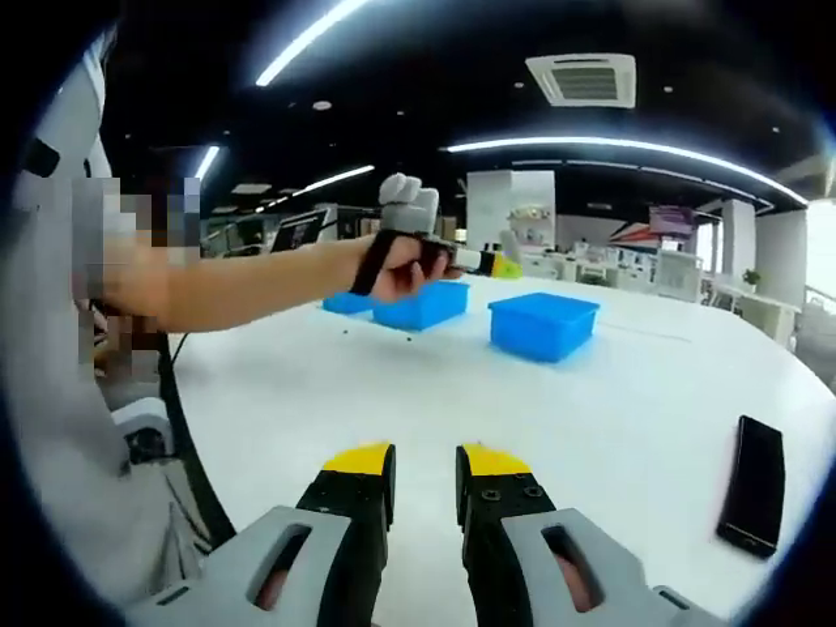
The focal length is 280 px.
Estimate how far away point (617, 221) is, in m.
4.04
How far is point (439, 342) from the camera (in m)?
0.39
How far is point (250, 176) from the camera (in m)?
3.87
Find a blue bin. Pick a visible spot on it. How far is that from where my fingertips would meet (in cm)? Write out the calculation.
Where the fingertips would meet: at (449, 427), depth ≈ 12.8 cm
Blue bin: at (442, 299), depth ≈ 47.4 cm
Ahead = object depth - fingertip depth = 47.4 - 12.8 = 34.6 cm
Right of the fingertips ≈ 1.6 cm
Down from the fingertips ≈ -8.1 cm
Total distance = √(ahead² + right² + down²) = √(34.6² + 1.6² + (-8.1)²) = 35.6 cm
